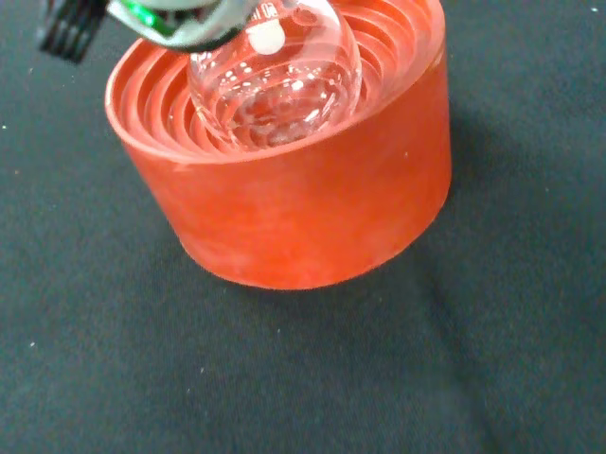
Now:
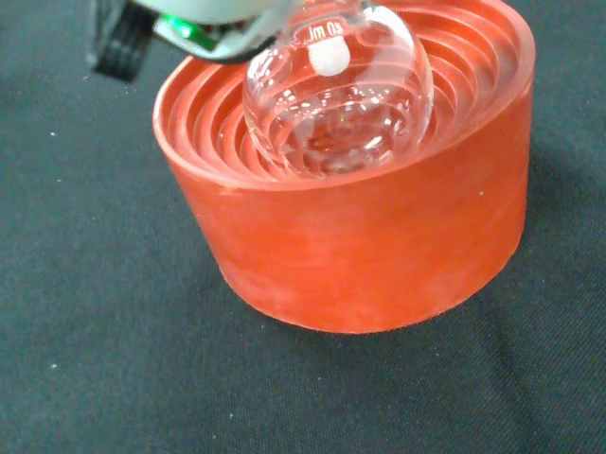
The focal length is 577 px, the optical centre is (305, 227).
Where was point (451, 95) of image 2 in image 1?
[377, 67]
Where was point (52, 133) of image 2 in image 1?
[4, 127]
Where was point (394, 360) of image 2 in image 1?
[343, 308]
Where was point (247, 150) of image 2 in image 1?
[197, 130]
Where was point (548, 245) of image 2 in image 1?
[472, 197]
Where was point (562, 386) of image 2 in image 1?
[486, 315]
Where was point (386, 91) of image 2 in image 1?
[320, 67]
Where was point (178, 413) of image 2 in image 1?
[153, 373]
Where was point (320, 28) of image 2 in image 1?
[255, 10]
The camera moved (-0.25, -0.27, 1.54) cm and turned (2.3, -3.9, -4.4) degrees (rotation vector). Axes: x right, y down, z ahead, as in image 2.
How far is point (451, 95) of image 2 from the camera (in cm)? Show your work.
Same point in image 1: (377, 67)
Lens distortion: small
With the camera's turn undone = (377, 67) rotated by (-2.3, 3.9, 4.4) degrees = (428, 97)
Shift in x = 428 - 451 = -23 px
Pixels from centre = 428 - 305 = 123 px
Depth = (focal length * move right - pixels from centre * move ahead) / shift = (577 * (-0.25) - 123 * 1.54) / (-23) = (-144.25 - 189.42) / (-23) = -333.67 / (-23) = 14.5 cm
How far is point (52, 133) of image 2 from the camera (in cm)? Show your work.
Same point in image 1: (4, 127)
Lens distortion: small
With the camera's turn undone = (4, 127) rotated by (-2.3, 3.9, 4.4) degrees = (61, 133)
Shift in x = 61 - 52 = 9 px, too small to triangulate
Depth: about 26.2 cm
